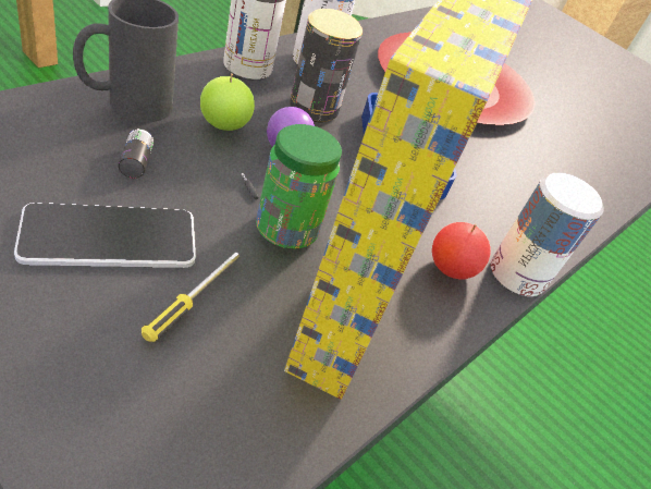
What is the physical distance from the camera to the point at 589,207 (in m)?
0.57

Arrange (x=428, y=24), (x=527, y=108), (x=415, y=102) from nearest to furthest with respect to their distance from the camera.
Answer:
(x=415, y=102)
(x=428, y=24)
(x=527, y=108)

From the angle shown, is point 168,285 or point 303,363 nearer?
point 303,363

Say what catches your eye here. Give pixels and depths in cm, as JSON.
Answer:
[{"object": "mug", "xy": [136, 57], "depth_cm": 64.0}, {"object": "can", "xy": [324, 63], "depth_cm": 72.2}]

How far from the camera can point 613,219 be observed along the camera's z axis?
79.1 cm

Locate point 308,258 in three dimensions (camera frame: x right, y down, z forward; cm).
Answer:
(-1.7, 1.4, 60.6)

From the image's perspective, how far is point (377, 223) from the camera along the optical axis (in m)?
0.38

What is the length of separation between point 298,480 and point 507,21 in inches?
13.67

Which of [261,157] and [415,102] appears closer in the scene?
[415,102]

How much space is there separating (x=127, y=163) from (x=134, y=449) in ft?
0.98

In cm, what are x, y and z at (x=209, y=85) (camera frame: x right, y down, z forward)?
(-13.0, -17.8, 69.2)

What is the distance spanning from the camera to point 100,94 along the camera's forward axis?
714 millimetres

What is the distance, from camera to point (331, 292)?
42.6 centimetres

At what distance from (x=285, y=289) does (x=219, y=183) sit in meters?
0.16

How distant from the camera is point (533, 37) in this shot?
1.17 metres

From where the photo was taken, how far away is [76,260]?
0.53 m

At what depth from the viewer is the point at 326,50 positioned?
0.71 m

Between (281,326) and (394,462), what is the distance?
979 mm
